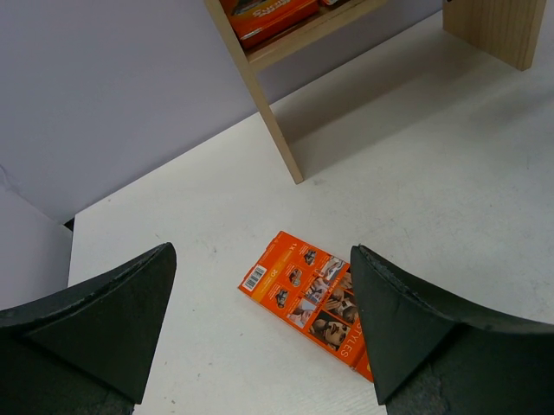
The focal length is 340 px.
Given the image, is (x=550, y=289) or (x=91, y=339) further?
(x=550, y=289)

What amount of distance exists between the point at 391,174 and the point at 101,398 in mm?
468

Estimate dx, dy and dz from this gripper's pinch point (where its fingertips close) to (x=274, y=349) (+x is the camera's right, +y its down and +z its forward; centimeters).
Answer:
(0.5, 14.8, 25.4)

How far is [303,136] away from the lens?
60.9cm

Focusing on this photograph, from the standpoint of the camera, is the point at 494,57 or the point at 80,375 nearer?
the point at 80,375

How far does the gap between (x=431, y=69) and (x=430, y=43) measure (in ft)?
0.262

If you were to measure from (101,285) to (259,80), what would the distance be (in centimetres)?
63.8

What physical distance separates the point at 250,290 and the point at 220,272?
82mm

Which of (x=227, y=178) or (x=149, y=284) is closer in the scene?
(x=149, y=284)

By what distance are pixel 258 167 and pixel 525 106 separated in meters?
0.410

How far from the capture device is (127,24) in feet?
1.746

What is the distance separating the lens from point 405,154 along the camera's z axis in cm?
50.2

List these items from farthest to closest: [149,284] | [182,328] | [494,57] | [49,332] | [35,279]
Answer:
1. [35,279]
2. [494,57]
3. [182,328]
4. [149,284]
5. [49,332]

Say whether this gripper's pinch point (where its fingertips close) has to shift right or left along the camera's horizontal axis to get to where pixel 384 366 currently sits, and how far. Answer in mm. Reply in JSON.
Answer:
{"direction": "right", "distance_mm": 39}

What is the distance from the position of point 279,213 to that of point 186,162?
273mm

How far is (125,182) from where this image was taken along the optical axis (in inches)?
28.65

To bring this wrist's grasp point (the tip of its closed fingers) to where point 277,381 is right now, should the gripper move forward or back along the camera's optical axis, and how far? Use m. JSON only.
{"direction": "forward", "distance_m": 0.231}

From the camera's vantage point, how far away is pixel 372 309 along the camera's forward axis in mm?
117

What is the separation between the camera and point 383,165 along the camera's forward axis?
505 mm

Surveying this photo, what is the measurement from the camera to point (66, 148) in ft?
2.081

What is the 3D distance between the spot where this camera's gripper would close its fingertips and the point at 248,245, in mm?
363

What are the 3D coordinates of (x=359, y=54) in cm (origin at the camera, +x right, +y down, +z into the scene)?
(17.3, -32.3, 69.3)

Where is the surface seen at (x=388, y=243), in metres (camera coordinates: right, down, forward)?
(0.143, 0.040, 0.429)

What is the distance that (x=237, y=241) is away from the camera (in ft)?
1.717

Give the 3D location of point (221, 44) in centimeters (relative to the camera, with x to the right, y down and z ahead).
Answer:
(-9.5, -29.5, 59.7)

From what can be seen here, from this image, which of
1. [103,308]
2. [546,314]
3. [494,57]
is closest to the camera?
[103,308]

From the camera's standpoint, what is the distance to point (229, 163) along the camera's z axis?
641 mm
